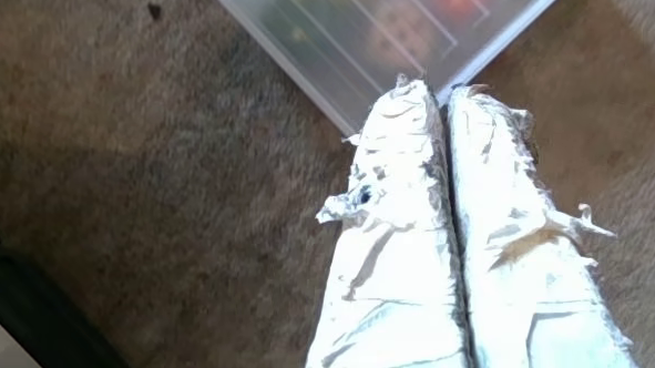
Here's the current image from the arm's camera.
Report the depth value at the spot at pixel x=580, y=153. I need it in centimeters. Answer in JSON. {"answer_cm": 57.6}
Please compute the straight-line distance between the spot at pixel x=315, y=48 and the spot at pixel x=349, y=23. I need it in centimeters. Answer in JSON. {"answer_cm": 3.2}
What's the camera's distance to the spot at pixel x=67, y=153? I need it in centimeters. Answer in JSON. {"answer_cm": 59.9}
